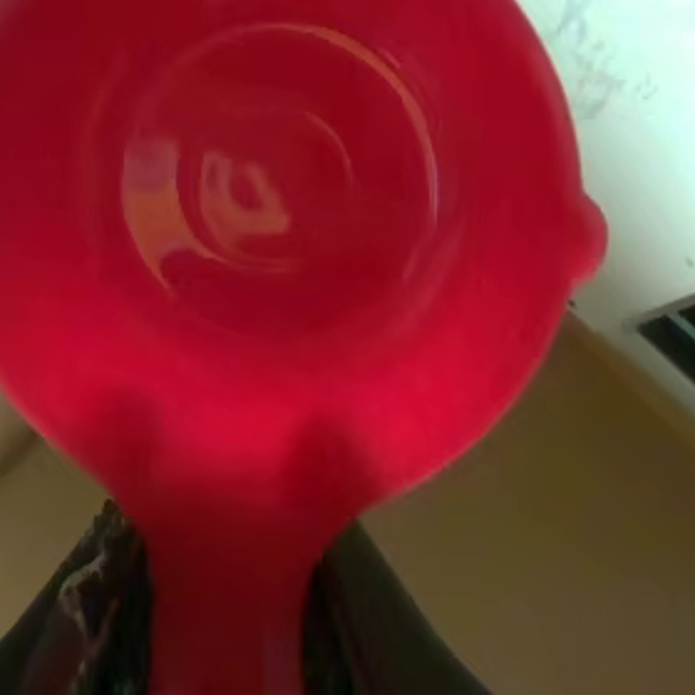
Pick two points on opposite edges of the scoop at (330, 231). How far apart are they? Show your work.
Real size ~ 6.6 cm
Edges: (12, 396), (563, 111)
Size in the image = sqrt((563 - 12)**2 + (396 - 111)**2) = 620 px
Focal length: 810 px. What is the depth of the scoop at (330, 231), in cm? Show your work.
Distance = focal length * real size / size in the image = 810 * 6.6 / 620 = 8.6 cm
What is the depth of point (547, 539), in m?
0.90
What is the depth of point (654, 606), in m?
0.87
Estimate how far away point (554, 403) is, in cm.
95.3
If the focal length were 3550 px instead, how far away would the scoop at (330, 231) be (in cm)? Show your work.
Distance = focal length * real size / size in the image = 3550 * 6.6 / 620 = 37.8 cm
